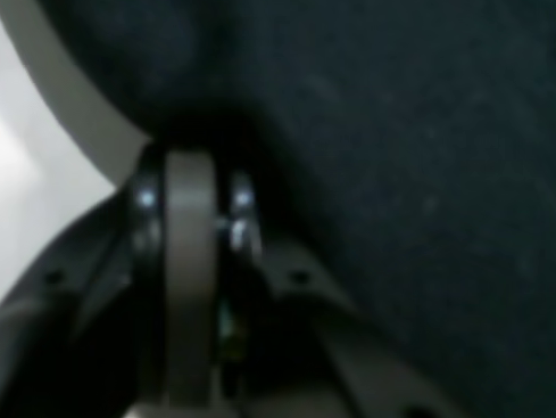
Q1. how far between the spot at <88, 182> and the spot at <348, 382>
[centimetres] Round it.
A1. approx 7 centimeters

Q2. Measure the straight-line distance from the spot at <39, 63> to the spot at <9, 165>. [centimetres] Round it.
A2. I'd say 2 centimeters.

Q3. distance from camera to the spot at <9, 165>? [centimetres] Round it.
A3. The depth is 12 centimeters.

